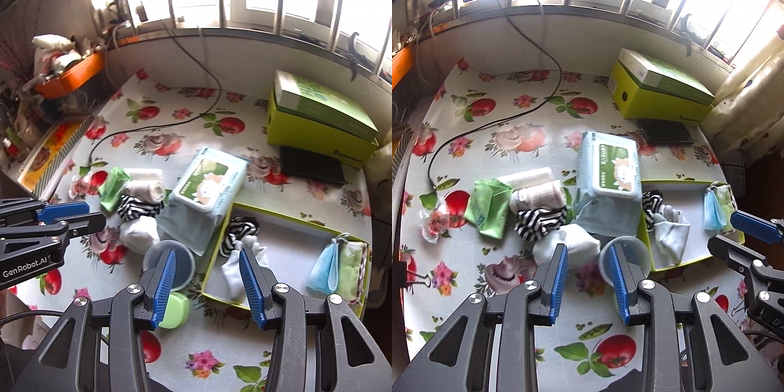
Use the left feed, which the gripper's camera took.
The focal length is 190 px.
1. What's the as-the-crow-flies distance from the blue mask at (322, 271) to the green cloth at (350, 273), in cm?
approximately 5.8 centimeters
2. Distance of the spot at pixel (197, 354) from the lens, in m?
approximately 0.213 meters
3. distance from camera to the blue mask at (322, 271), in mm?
approximately 227 millimeters
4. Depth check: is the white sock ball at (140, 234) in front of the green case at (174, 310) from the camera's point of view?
no
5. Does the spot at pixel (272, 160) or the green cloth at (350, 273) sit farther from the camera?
the spot at pixel (272, 160)
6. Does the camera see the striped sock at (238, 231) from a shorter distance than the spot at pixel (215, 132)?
yes
